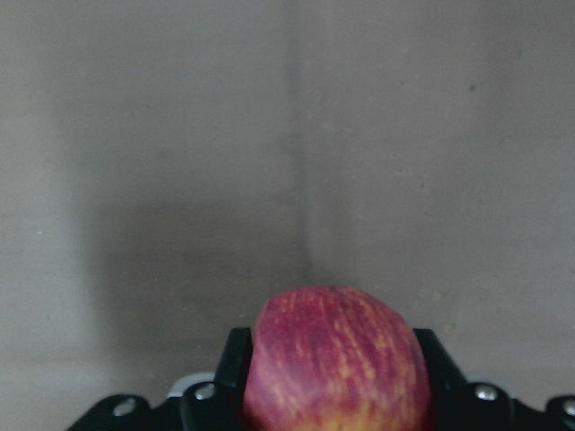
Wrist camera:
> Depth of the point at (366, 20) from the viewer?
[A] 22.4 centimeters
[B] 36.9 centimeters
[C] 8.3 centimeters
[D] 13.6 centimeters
D
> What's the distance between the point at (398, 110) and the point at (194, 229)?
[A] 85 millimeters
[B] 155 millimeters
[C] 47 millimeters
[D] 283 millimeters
A
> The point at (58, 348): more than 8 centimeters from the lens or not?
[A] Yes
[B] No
A
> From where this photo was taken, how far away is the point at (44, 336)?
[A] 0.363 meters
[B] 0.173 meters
B
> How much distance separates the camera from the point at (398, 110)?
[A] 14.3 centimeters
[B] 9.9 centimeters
A
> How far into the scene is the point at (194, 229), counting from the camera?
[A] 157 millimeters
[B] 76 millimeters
A
